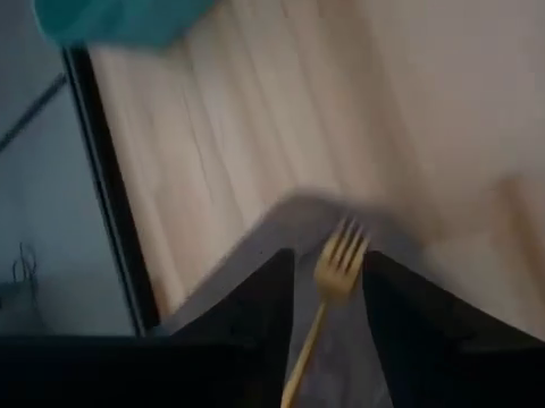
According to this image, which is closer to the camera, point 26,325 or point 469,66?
point 469,66

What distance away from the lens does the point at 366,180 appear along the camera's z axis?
232 millimetres

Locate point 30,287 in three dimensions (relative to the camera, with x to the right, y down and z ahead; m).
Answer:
(-1.511, 0.523, 2.398)

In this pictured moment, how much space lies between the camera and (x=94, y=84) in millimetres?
398

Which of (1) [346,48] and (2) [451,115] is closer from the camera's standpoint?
(2) [451,115]

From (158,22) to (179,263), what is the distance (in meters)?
0.199

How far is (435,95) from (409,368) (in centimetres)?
17.8

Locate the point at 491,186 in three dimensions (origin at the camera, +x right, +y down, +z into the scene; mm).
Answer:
(119, -10, 191)

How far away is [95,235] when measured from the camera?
196.9 cm

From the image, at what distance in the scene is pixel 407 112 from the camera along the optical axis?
21.6 cm

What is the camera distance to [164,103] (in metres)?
0.340

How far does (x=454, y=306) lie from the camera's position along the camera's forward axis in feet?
0.222

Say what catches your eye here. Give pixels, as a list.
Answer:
- tines (341,240)
- gold fork (335,266)

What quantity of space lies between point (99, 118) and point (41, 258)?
7.521 feet

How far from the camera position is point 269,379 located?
67 mm

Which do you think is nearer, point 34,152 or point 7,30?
point 34,152

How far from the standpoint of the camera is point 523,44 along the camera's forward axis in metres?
0.180

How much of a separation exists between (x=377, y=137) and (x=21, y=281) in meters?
2.849
